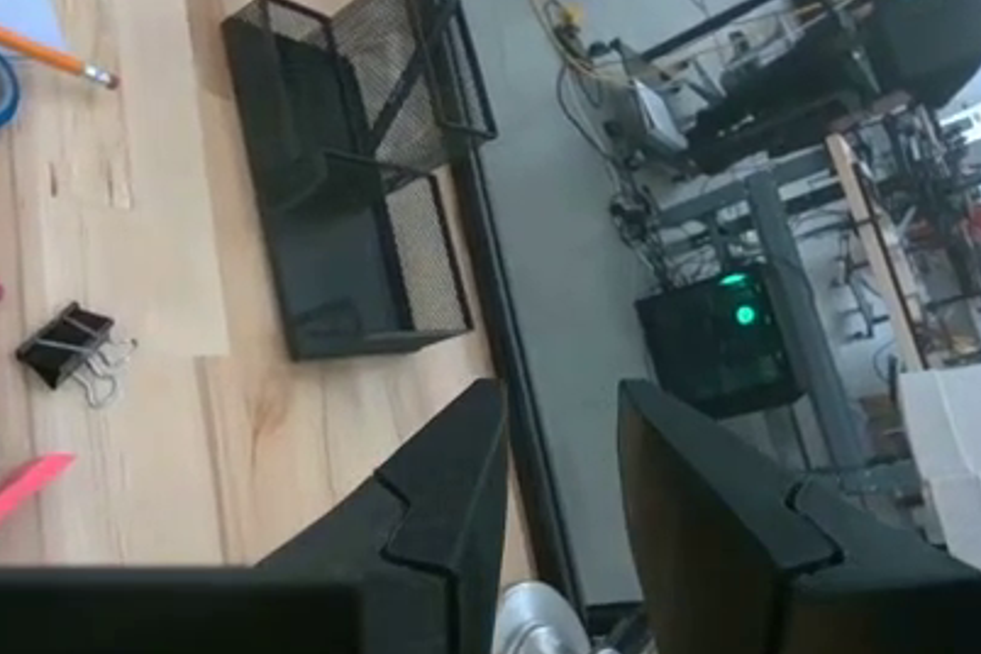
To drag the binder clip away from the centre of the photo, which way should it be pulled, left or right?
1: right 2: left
2
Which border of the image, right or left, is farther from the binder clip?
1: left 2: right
2
